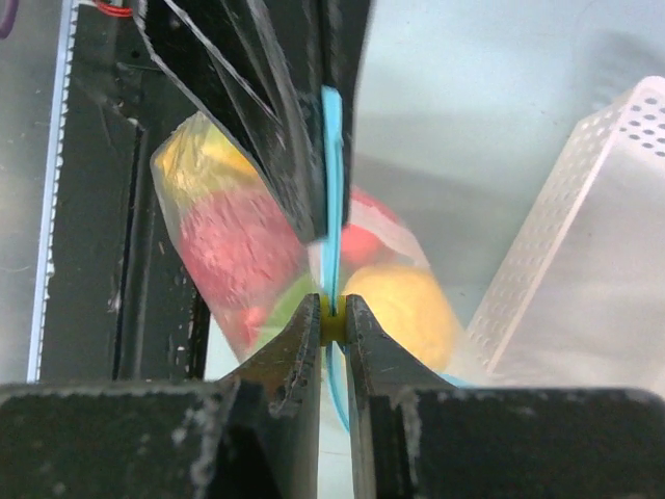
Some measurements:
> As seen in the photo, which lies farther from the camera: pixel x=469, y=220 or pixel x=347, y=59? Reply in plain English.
Pixel x=469, y=220, by depth.
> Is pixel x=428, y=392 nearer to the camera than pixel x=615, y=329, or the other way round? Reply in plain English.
Should be pixel x=428, y=392.
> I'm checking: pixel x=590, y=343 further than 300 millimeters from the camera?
Yes.
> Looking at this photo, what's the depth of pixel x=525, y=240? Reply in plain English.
Maybe 382 millimeters.
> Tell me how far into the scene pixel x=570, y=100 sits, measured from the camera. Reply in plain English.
I'd estimate 408 millimeters.
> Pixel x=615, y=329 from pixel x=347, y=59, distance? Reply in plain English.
roughly 417 millimeters
